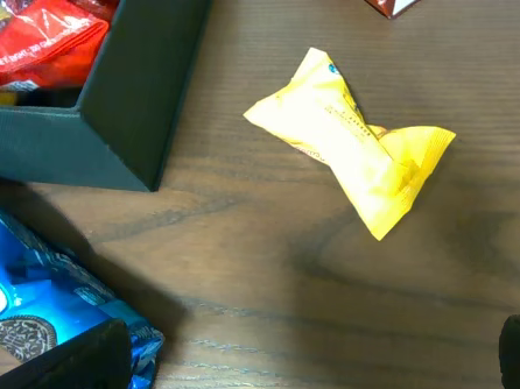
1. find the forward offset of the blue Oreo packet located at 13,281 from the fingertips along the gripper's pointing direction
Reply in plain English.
Along the tool axis, the blue Oreo packet located at 13,281 sits beyond the tool tip by 6.6 cm.
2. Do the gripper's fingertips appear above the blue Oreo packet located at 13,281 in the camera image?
No.
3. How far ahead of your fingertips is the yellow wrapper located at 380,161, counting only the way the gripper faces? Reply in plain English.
The fingertips would draw even with the yellow wrapper located at 380,161 after a forward move of 10.7 cm.
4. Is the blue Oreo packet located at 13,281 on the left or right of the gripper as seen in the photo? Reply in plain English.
With the gripper as reference, the blue Oreo packet located at 13,281 sits to the left.
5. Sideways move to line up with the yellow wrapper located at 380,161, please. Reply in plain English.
The lateral move that lines the hand up with the yellow wrapper located at 380,161 is 3.4 cm right.
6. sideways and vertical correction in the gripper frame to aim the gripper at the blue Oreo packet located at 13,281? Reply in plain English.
Aligning the claw with the blue Oreo packet located at 13,281 in the end effector's frame takes 13.3 cm left and 2.8 cm down.
